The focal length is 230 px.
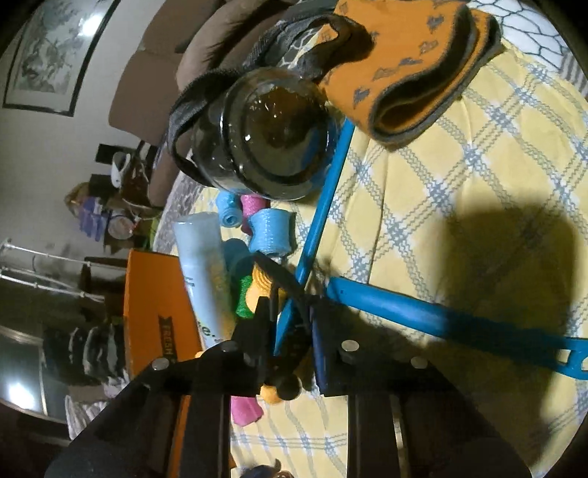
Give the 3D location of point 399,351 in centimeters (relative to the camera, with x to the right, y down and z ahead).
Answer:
(5.0, 5.3, 9.0)

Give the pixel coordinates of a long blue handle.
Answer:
(442, 315)

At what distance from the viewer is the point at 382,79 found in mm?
82

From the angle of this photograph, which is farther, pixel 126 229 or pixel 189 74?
pixel 126 229

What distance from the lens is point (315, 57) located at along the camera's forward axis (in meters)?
0.108

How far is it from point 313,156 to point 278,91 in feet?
0.149

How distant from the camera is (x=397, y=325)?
94 mm

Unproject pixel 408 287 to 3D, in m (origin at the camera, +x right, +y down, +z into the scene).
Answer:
(0.053, 0.022, 0.095)

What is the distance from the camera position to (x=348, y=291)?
0.368 feet

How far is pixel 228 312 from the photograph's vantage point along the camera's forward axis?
162mm

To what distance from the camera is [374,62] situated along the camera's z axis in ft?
0.296

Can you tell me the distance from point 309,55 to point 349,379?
0.550ft

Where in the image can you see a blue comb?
(286,327)

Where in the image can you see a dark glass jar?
(263,135)

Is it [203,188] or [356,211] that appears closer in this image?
[356,211]

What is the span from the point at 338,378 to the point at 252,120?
119 mm

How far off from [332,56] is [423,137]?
74 mm

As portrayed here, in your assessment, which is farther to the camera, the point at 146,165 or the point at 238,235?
the point at 146,165

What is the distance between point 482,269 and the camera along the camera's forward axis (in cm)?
7.0

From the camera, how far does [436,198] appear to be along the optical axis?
90 mm
